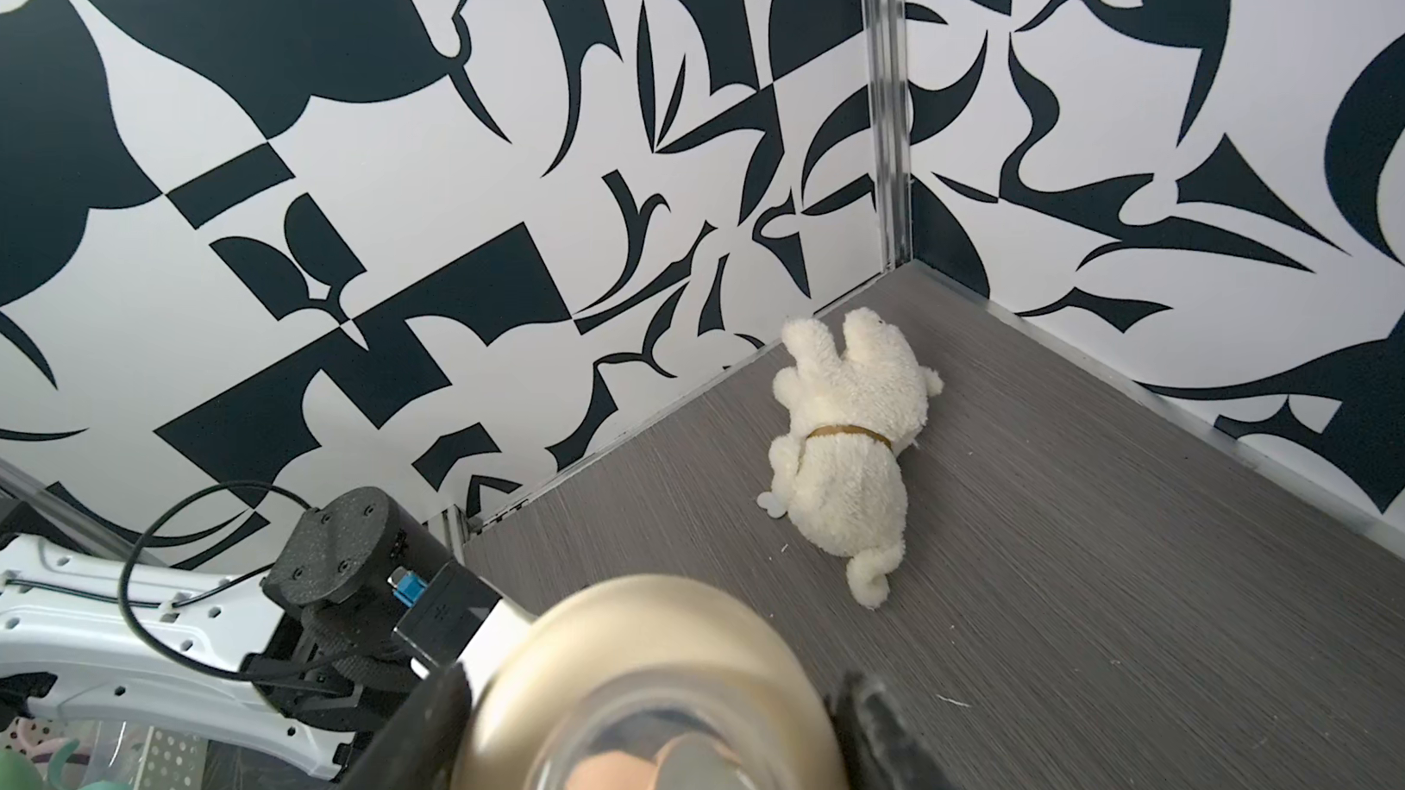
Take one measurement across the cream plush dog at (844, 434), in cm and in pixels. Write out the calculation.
Actual size ≈ 23.4 cm
Edges: (818, 547), (874, 312)
Size in pixels = √((874 - 818)² + (547 - 312)²) = 242 px
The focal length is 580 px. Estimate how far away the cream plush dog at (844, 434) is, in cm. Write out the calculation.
Distance = focal length × actual size / size in pixels = 580 × 23.4 / 242 = 56.1 cm
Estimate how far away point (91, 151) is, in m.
0.47
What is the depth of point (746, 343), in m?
0.86
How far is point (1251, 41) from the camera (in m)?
0.41
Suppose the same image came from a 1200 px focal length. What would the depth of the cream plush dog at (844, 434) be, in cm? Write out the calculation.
Distance = focal length × actual size / size in pixels = 1200 × 23.4 / 242 = 116.0 cm
